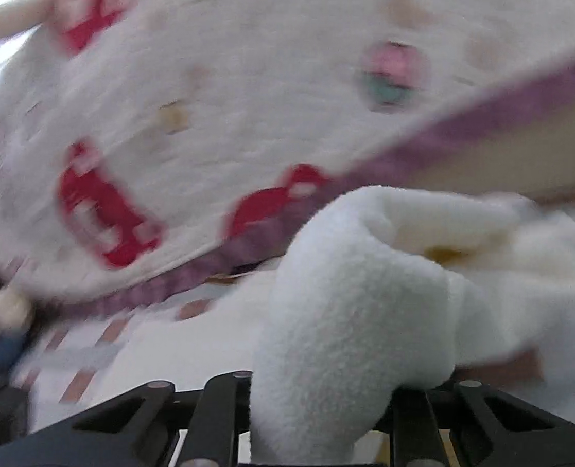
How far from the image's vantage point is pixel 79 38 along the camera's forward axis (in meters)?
0.48

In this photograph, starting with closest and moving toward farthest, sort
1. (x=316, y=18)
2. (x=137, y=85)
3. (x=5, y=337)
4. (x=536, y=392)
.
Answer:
1. (x=536, y=392)
2. (x=316, y=18)
3. (x=137, y=85)
4. (x=5, y=337)

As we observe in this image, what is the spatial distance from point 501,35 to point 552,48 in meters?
0.06

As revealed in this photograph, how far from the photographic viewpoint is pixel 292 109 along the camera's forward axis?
1.417 ft

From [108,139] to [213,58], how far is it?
0.22 m

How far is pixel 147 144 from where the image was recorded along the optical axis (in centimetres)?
51.7

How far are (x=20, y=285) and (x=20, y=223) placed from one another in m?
0.16

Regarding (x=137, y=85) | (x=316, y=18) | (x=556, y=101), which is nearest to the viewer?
(x=556, y=101)

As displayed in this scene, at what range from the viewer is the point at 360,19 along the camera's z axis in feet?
1.16

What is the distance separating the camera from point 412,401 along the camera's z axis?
76 millimetres

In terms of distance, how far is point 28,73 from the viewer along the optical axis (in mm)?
547

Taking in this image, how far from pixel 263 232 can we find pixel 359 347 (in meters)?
0.46

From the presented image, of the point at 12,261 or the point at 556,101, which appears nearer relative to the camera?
the point at 556,101

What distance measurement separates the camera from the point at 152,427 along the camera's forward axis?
2.70 inches

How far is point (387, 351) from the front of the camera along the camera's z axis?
7.5 cm

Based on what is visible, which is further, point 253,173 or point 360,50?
point 253,173

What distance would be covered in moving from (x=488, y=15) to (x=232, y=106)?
31.5 centimetres

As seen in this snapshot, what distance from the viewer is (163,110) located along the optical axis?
0.48 meters

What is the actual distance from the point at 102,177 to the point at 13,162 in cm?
28.4

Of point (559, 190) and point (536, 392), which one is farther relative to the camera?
point (559, 190)

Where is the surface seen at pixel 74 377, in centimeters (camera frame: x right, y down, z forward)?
(-39.5, 25.2, 57.9)

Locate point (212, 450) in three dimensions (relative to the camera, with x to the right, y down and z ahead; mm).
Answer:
(-14, 38, 59)

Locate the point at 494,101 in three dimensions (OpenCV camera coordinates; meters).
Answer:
(0.214, -0.145, 0.340)
